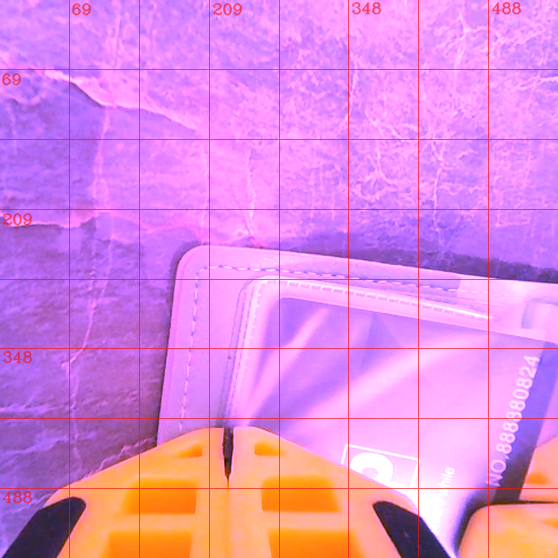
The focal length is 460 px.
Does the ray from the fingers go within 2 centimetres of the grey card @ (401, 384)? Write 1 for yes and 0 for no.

0

